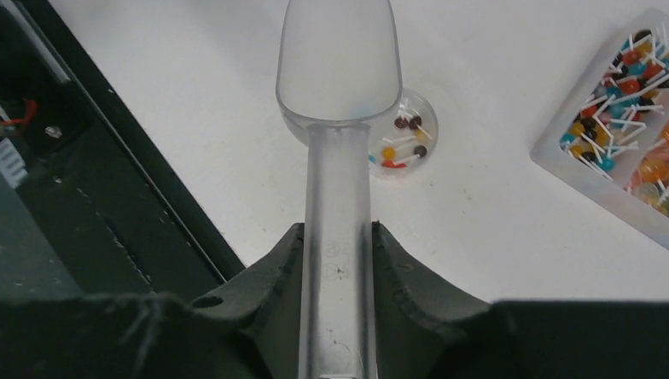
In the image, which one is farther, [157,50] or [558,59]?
[157,50]

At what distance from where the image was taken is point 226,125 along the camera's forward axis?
0.425m

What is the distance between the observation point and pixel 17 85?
1.461 ft

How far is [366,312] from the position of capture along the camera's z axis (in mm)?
116

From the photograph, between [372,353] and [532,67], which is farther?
[532,67]

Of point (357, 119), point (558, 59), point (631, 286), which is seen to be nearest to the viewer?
point (357, 119)

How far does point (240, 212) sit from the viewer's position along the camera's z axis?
0.413m

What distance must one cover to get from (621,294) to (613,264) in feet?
0.102

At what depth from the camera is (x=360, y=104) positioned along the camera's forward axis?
16.6 cm

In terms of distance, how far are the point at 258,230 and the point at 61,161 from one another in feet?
0.825

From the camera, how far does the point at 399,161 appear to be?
40.0 centimetres

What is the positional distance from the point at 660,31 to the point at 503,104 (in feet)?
0.508

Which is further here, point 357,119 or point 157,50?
point 157,50

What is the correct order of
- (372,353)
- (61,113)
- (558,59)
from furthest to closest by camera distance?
(61,113) > (558,59) > (372,353)

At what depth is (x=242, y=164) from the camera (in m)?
0.419

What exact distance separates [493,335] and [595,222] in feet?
1.440

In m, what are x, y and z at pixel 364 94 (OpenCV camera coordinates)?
(0.014, -0.044, 0.168)

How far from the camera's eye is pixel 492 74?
1.340ft

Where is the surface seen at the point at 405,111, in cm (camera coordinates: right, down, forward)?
(8.0, -8.7, 41.0)

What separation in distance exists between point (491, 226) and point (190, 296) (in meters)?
0.335

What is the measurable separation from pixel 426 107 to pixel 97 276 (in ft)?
1.360

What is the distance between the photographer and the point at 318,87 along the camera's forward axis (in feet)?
0.560

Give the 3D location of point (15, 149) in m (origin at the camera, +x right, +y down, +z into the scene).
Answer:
(-0.379, -0.047, 0.443)
